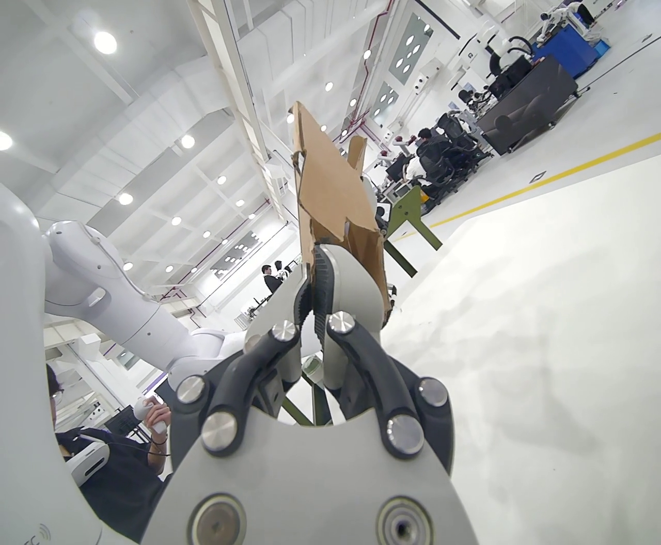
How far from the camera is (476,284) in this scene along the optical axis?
42.1 centimetres

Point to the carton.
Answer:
(332, 190)

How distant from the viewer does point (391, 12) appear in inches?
187.07

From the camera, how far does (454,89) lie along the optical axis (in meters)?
4.646

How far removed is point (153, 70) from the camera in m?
2.983

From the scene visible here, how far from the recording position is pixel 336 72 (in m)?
5.281

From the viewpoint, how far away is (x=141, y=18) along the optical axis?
2468 mm

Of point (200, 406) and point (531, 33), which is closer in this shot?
point (200, 406)

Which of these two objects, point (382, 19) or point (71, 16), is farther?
point (382, 19)

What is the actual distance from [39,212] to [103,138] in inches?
54.20

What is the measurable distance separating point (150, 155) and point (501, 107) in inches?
202.19

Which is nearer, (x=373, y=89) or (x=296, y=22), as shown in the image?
(x=296, y=22)

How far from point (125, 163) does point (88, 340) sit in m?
3.120

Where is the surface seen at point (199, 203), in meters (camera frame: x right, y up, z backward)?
(-2.654, 1.415, -5.661)

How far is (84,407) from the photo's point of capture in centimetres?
407.1

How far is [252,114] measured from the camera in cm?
417.8

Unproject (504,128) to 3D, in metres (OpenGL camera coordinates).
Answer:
(2.693, 1.941, -3.281)

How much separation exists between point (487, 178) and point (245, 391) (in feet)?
14.180
